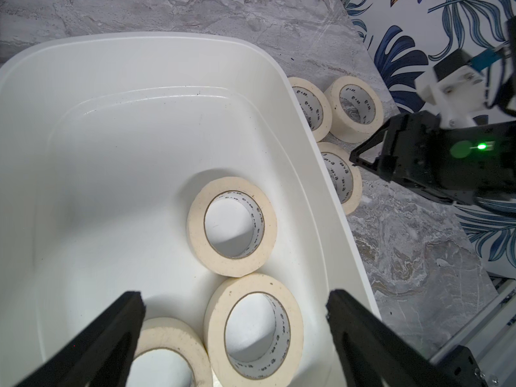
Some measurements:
Q: Looking at the fingertips, which is closer: the shallow off-white plastic storage box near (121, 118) or the tape roll near (271, 370)? Answer in a sentence.
A: Out of the shallow off-white plastic storage box and the tape roll near (271, 370), the TCP is closer to the tape roll.
